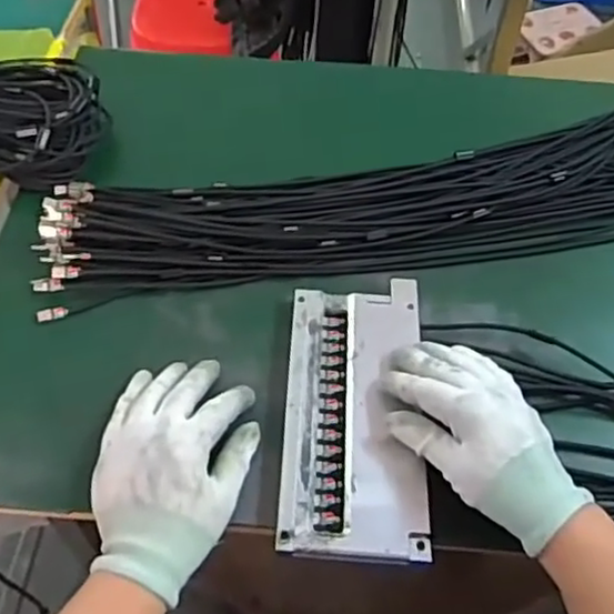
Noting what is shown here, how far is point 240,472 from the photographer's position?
515 millimetres

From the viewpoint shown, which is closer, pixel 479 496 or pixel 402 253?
pixel 479 496

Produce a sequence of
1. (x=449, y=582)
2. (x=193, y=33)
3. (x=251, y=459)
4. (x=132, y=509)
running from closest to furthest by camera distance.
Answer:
(x=132, y=509), (x=251, y=459), (x=449, y=582), (x=193, y=33)

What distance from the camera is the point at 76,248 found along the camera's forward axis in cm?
60.7

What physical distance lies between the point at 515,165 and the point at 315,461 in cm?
34.5

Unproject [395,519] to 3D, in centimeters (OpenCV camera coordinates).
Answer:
(5.8, 13.7, 50.1)

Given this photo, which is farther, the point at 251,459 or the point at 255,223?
the point at 255,223

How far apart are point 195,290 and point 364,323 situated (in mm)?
145

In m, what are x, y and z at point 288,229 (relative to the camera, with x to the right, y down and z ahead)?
(-0.016, -0.068, 0.624)

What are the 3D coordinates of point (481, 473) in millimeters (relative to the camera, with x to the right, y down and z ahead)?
(110, 103, 478)

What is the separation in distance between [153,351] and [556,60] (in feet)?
4.636

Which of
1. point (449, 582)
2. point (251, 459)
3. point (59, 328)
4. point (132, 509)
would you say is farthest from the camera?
point (449, 582)

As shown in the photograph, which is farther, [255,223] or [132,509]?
[255,223]

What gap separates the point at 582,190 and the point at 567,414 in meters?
0.226

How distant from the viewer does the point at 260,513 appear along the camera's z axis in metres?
0.514

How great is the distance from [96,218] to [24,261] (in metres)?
0.067

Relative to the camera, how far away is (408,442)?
51.1 cm

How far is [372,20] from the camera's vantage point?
1081mm

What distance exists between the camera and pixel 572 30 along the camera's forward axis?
1687mm

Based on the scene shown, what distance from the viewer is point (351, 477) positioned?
0.514 metres

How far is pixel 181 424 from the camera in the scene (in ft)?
1.644

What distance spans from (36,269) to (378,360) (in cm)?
28.9

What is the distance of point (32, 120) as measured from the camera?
63.8 cm
